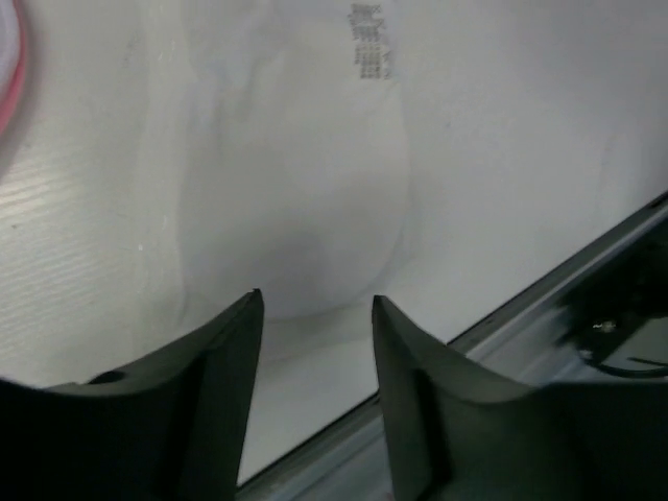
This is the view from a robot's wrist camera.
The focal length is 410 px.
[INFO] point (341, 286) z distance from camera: 24.2 centimetres
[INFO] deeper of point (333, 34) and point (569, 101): Point (569, 101)
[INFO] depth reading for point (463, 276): 28.3 centimetres
